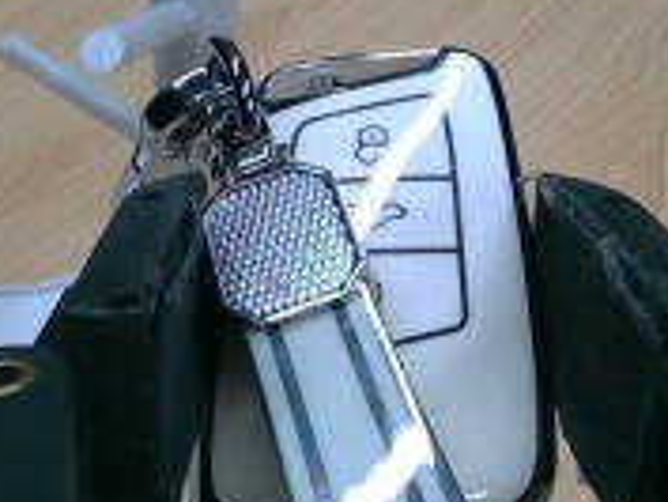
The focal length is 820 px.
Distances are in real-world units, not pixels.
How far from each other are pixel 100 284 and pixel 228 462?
30mm

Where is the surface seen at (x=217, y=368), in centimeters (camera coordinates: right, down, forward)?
(-1.4, 1.4, 9.6)

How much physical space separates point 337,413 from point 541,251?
3.6 centimetres

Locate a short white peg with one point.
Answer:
(141, 35)

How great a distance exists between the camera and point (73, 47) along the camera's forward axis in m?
0.347

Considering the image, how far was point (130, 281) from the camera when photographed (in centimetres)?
7.6

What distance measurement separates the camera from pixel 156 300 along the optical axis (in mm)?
74

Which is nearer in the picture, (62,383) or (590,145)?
(62,383)

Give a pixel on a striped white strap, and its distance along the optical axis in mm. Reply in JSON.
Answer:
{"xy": [379, 492], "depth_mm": 73}

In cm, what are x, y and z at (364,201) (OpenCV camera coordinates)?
(0.4, -0.7, 10.8)

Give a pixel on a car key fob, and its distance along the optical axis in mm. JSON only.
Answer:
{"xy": [435, 209], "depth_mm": 106}

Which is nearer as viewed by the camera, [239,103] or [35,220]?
[239,103]

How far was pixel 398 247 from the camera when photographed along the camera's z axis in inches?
4.08

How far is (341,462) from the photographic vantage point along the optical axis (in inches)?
2.96

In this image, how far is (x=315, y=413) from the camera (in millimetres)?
79

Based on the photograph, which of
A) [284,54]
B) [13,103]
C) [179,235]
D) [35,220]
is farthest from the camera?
[284,54]

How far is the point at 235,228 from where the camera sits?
0.094m

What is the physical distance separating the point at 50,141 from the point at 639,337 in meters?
0.284

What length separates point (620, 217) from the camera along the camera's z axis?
0.090 m

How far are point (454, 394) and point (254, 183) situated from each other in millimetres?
34
